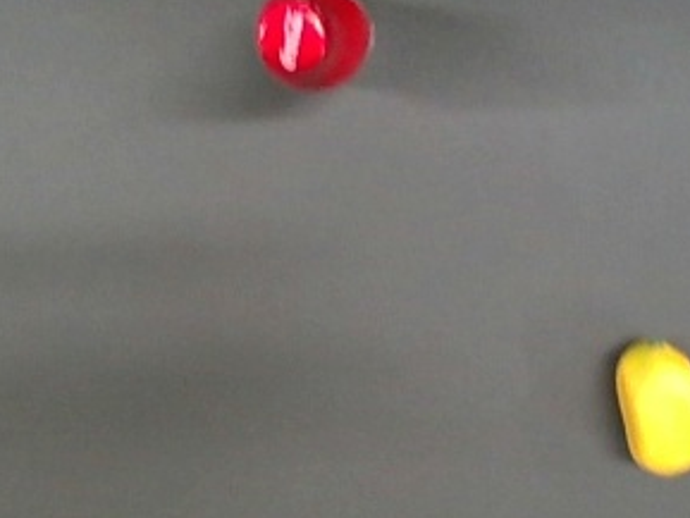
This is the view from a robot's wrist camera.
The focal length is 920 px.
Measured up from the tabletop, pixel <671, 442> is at 4.2 cm.
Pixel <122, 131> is 0.0 cm above the tabletop.
